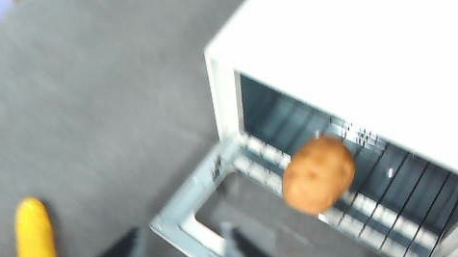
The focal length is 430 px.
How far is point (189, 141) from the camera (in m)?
0.637
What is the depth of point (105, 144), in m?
0.655
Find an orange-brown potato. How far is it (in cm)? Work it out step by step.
Location: (318, 175)
Endpoints: (290, 204), (344, 146)
Span in the image = √((344 − 290)² + (204 − 146)²) = 79 px
True span ≈ 8.0 cm
Distance = focal length × true span ÷ span in the image = 430 × 8.0 ÷ 79 = 43.5 cm
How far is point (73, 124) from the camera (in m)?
0.683
